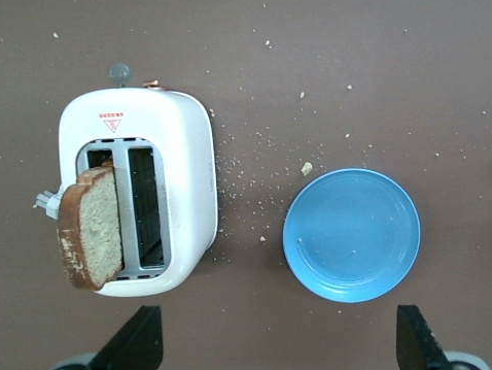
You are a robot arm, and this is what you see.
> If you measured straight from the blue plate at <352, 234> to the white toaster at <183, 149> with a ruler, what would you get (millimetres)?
approximately 286 millimetres
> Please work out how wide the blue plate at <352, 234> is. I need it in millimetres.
approximately 200 millimetres
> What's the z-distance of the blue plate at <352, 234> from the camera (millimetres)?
approximately 588 millimetres
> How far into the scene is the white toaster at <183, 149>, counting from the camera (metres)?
approximately 0.418 metres
